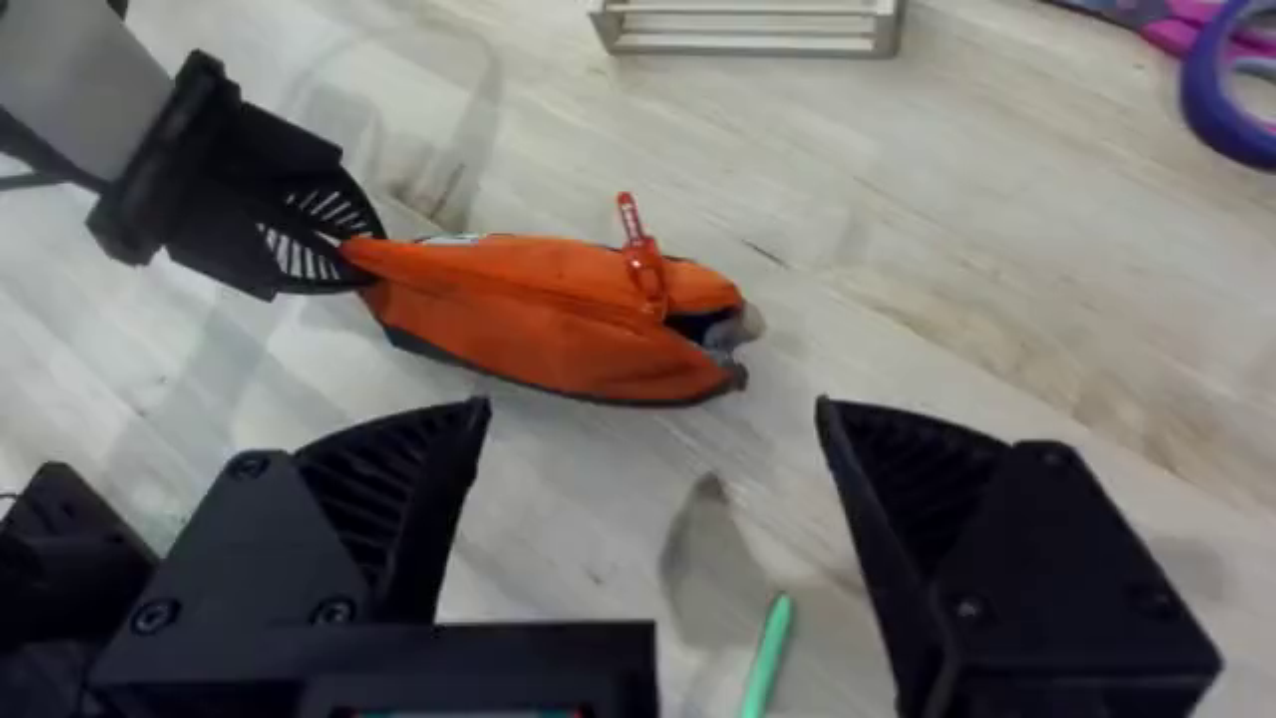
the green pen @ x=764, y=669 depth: 37 cm.
